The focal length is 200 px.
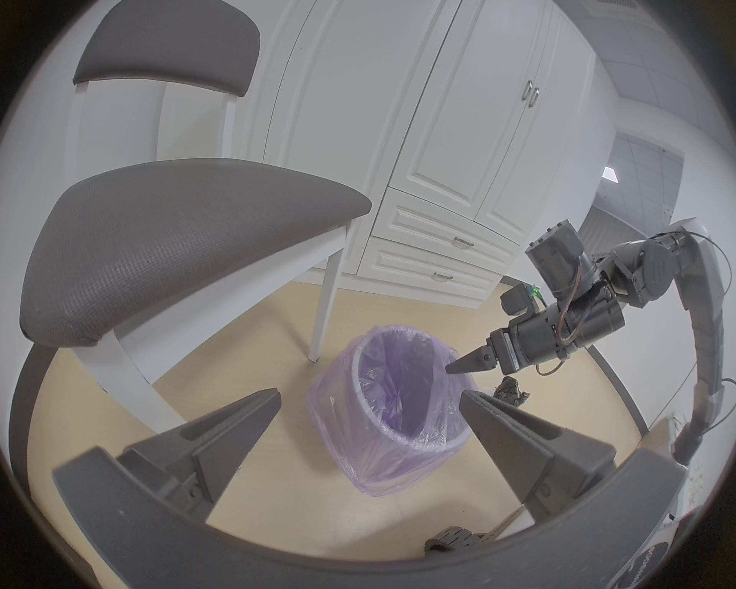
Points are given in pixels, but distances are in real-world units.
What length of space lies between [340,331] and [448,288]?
594 mm

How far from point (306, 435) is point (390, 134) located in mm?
832

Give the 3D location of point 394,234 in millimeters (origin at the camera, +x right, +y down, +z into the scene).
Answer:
(101, -230, 718)

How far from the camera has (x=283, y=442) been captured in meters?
0.34

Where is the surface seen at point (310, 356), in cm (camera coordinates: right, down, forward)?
(-15.3, 16.2, 51.4)

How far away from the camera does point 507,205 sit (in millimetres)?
709

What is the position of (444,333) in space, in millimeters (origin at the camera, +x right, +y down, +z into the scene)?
(336, 165, 827)

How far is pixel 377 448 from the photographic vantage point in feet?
0.72

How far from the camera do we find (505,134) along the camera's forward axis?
0.52 metres

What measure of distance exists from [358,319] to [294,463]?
0.51m

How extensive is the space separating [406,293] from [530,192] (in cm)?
76.1

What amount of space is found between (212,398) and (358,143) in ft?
2.56

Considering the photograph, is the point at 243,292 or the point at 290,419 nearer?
the point at 243,292

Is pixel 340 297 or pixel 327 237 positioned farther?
pixel 340 297

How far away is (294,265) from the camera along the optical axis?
21.3 centimetres

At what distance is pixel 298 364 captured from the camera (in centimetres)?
50.5

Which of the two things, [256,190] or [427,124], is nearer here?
[256,190]

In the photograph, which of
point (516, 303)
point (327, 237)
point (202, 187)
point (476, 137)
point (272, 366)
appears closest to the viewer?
point (202, 187)

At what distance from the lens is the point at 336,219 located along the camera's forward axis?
202 mm

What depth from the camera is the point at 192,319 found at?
0.10 meters

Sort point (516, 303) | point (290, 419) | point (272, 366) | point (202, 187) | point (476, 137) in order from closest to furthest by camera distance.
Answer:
point (202, 187), point (516, 303), point (290, 419), point (272, 366), point (476, 137)

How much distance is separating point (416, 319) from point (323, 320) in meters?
0.52

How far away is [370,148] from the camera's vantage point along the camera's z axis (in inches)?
20.49
